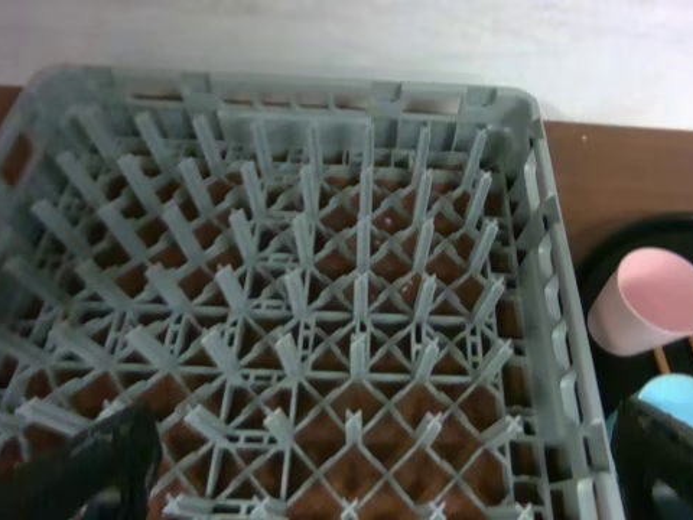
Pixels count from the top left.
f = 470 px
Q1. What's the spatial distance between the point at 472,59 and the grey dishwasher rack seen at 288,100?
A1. My estimate is 21.3 centimetres.

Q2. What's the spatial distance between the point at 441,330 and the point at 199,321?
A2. My estimate is 21.9 centimetres.

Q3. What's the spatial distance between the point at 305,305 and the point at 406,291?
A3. My estimate is 9.7 centimetres.

